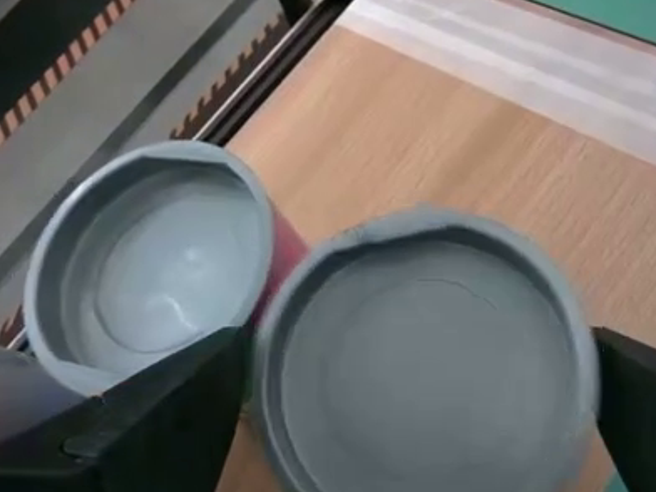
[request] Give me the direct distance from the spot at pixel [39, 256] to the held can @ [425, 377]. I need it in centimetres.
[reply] roughly 9.9 centimetres
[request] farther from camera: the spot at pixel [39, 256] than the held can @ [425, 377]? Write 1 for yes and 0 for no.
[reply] 1
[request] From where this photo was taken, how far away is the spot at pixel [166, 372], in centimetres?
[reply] roughly 8.4 centimetres
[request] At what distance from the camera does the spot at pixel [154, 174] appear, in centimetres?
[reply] roughly 14.3 centimetres
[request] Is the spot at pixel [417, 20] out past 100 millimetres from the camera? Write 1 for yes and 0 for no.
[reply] 1
